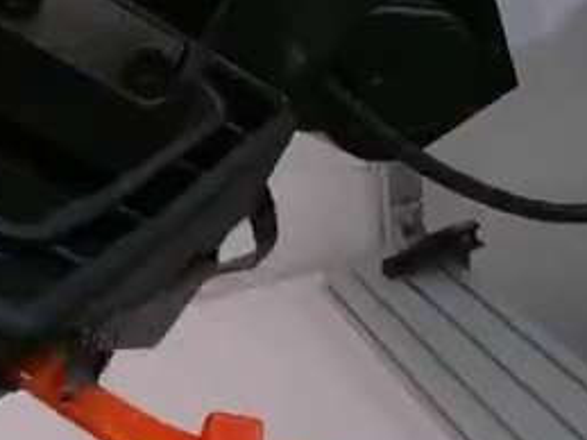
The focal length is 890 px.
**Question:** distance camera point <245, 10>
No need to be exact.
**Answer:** 157 mm

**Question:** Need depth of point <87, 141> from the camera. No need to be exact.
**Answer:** 139 mm

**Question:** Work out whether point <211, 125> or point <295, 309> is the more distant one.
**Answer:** Point <295, 309>

